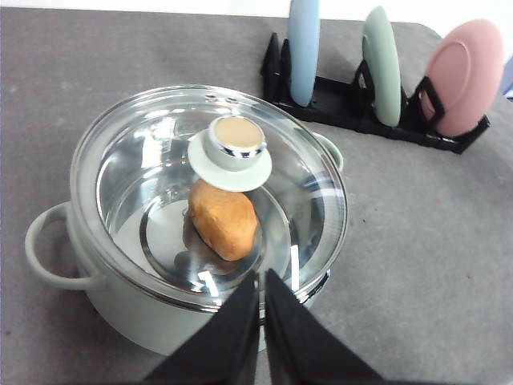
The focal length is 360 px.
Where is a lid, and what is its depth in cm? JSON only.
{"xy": [134, 176], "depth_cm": 37.1}
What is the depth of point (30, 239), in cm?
26.5
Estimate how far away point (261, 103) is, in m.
0.398
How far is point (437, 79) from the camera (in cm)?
68.6
